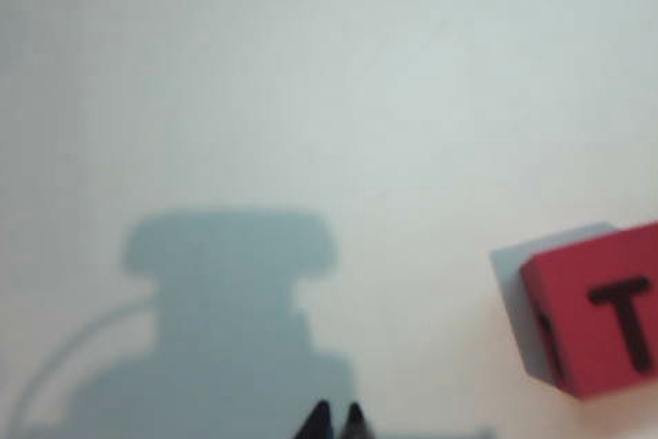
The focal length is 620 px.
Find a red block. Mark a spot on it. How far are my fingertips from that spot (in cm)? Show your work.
Where the fingertips would meet: pixel (336, 428), depth ≈ 9.5 cm
Red block: pixel (617, 298), depth ≈ 21.4 cm
Ahead = object depth − fingertip depth = 21.4 − 9.5 = 11.9 cm
Right of the fingertips ≈ 8.4 cm
Down from the fingertips ≈ 0.4 cm
Total distance = √(ahead² + right² + down²) = √(11.9² + 8.4² + 0.4²) = 14.6 cm
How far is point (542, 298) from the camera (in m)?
0.227
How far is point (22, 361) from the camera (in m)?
0.279
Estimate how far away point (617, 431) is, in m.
0.251
